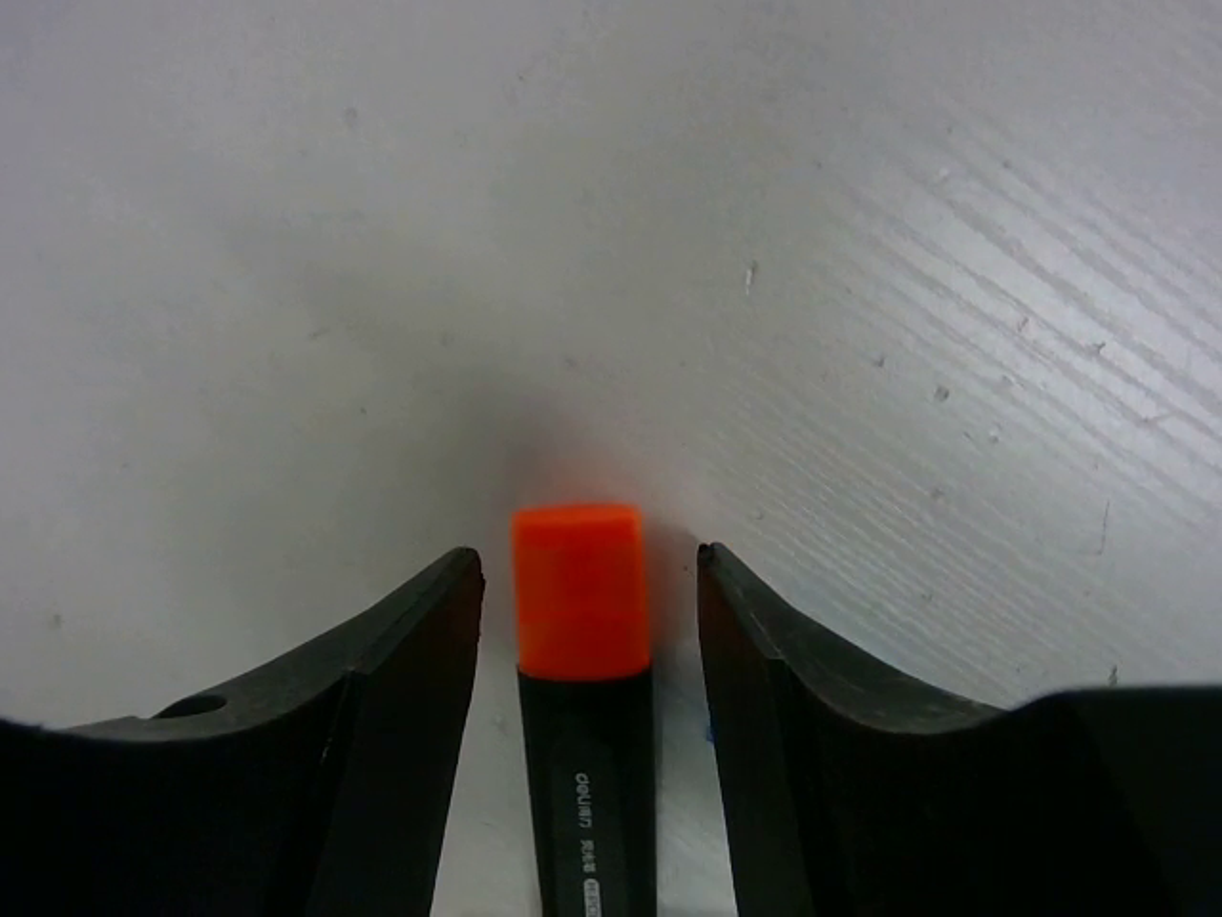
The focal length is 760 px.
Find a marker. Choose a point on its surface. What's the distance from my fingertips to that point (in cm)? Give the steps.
Where the fingertips would meet: pixel (588, 561), depth ≈ 14.9 cm
Marker: pixel (581, 593), depth ≈ 14.3 cm
Forward = object depth - fingertip depth = 14.3 - 14.9 = -0.6 cm
Right of the fingertips ≈ -0.1 cm
Down from the fingertips ≈ 0.5 cm
Distance = √(forward² + right² + down²) = √((-0.6)² + (-0.1)² + 0.5²) = 0.8 cm
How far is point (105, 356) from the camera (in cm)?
17.1
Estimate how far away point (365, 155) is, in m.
0.157
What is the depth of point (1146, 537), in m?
0.143
